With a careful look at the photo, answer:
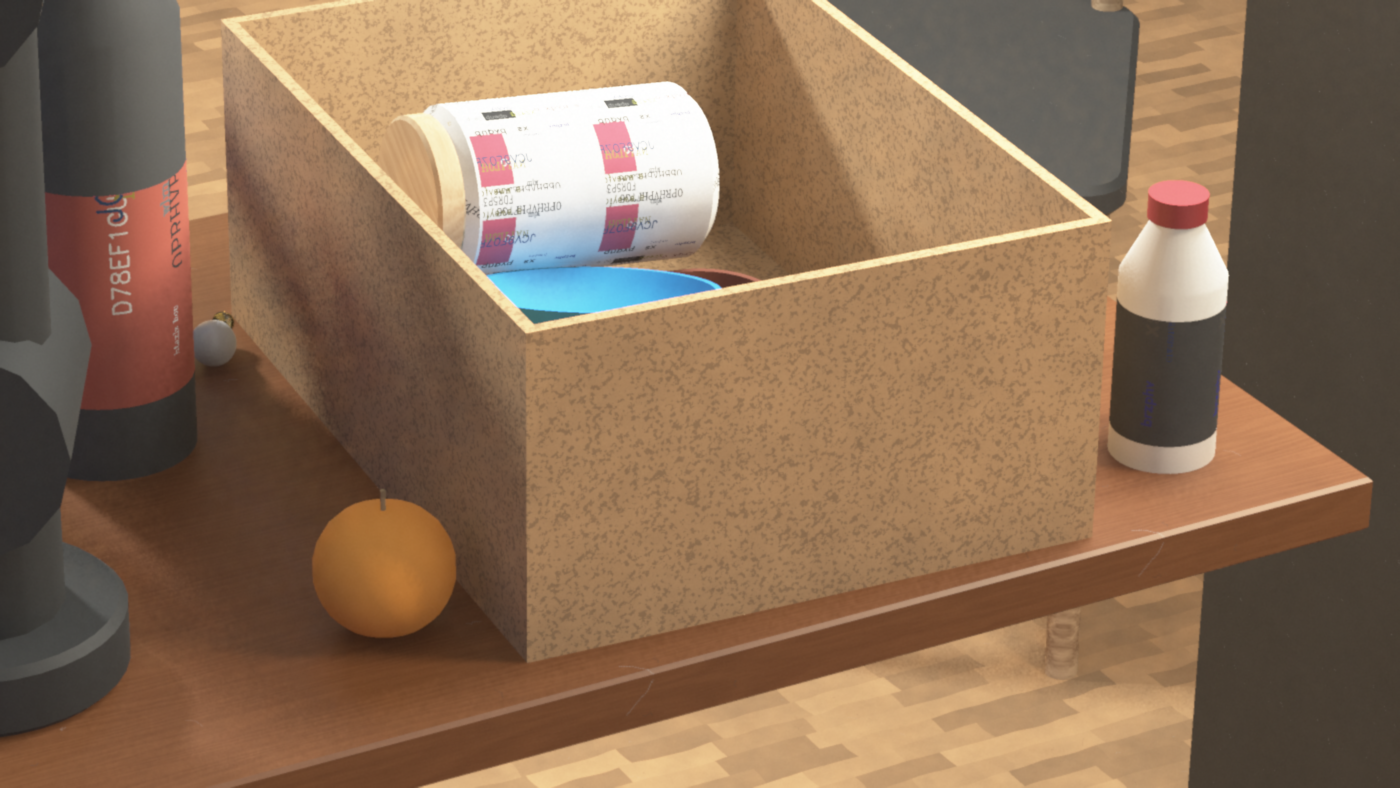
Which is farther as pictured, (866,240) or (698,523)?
(866,240)

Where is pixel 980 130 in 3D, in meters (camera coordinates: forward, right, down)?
(2.199, 0.138, -0.130)

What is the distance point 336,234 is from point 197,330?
5.98 inches

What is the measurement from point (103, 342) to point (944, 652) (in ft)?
5.766

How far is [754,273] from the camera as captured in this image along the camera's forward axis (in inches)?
96.00

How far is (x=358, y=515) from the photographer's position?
6.781 feet

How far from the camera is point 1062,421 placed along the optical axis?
84.46 inches

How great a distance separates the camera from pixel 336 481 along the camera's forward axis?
7.297 ft

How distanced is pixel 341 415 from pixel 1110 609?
1.766 meters

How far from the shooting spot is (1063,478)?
2160mm

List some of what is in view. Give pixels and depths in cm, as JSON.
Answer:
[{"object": "bulb", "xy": [215, 340], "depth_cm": 232.1}, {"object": "jar", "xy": [562, 176], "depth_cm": 220.1}]

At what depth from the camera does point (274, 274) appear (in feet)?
7.574

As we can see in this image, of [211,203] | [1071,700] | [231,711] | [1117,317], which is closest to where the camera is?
[231,711]

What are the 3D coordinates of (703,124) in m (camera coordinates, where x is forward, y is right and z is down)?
(2.239, 0.002, -0.135)

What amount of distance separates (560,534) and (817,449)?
132mm

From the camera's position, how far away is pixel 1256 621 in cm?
296.8

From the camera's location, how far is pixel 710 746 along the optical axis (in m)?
3.709

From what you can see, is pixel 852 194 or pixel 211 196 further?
pixel 211 196
